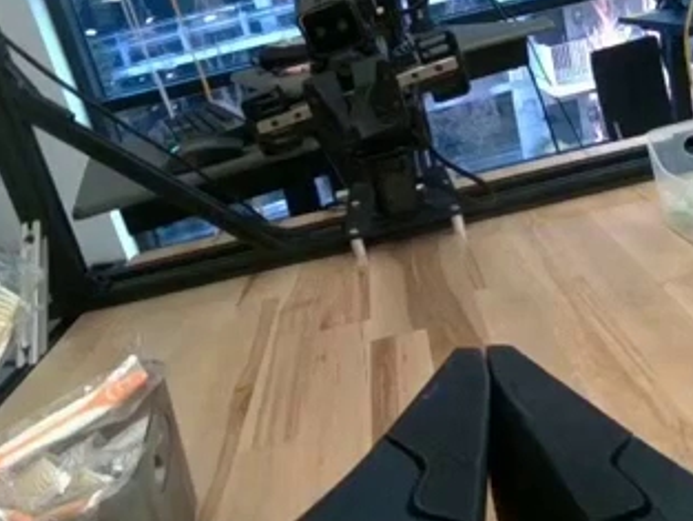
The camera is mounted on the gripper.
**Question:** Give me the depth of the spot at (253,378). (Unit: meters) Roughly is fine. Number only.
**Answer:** 0.55

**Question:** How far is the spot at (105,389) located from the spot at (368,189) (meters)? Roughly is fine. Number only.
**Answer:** 0.47

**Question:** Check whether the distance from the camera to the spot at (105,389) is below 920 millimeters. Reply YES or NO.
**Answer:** YES.

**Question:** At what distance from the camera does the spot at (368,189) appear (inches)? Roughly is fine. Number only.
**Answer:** 31

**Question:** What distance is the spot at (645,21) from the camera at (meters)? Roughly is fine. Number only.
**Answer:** 2.58

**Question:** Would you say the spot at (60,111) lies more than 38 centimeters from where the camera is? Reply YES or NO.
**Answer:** YES.

